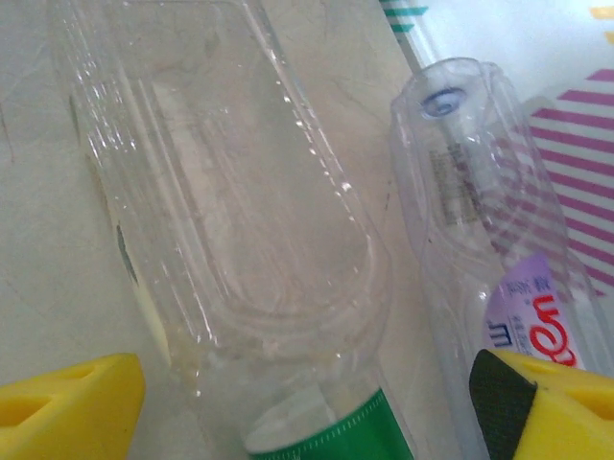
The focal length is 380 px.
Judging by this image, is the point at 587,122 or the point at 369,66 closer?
the point at 587,122

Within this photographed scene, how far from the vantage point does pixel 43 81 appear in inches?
5.17

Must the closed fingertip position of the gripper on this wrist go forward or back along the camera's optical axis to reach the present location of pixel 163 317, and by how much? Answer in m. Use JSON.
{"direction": "forward", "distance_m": 0.027}

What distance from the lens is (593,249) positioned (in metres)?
0.164

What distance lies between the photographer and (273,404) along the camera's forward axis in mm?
84

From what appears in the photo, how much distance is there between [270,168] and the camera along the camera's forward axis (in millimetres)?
156

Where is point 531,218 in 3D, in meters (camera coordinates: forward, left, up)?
(0.137, -0.084, 0.005)

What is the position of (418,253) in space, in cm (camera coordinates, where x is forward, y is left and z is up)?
(17.0, -5.3, -1.0)

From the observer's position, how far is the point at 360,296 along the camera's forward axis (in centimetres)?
15.1

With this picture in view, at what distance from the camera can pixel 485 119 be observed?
170mm

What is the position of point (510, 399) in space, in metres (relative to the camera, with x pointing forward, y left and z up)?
(0.077, -0.043, -0.035)

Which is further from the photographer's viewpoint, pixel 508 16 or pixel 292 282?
pixel 508 16

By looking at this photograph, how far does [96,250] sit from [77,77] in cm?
6.7

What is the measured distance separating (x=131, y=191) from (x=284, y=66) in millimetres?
96

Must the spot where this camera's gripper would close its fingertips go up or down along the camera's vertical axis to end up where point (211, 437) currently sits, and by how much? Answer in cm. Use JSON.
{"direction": "down", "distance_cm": 2.8}

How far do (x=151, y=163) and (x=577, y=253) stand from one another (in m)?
0.186

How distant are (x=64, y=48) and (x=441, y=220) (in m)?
0.163

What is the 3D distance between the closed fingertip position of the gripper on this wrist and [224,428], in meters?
0.043

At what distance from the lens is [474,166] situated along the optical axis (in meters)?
0.162

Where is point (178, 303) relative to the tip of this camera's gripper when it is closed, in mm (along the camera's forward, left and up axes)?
(30, 42, 11)

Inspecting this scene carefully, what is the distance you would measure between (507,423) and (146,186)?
0.126 metres

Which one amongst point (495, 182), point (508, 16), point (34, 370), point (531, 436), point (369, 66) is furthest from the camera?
point (369, 66)

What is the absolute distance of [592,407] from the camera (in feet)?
0.228

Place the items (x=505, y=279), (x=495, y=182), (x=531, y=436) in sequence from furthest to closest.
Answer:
1. (x=495, y=182)
2. (x=505, y=279)
3. (x=531, y=436)

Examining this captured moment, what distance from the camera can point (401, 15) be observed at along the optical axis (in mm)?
230

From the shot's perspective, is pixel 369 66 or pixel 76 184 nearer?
pixel 76 184

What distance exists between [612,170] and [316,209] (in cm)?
12.3
